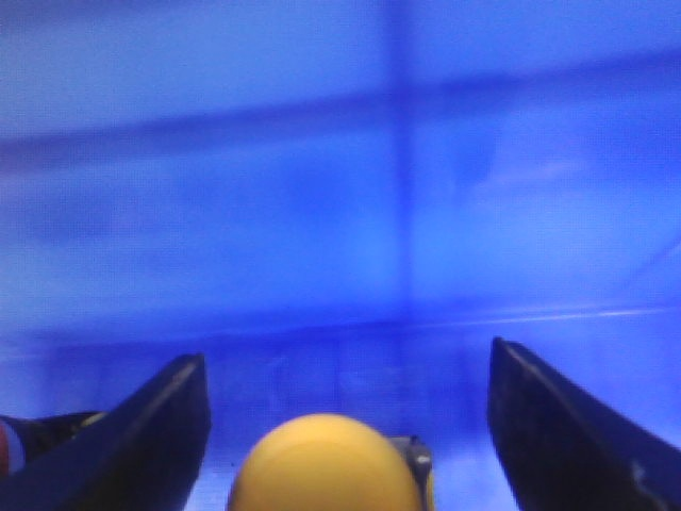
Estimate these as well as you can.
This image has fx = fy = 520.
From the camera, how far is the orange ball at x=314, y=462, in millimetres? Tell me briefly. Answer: Close to 106 mm.
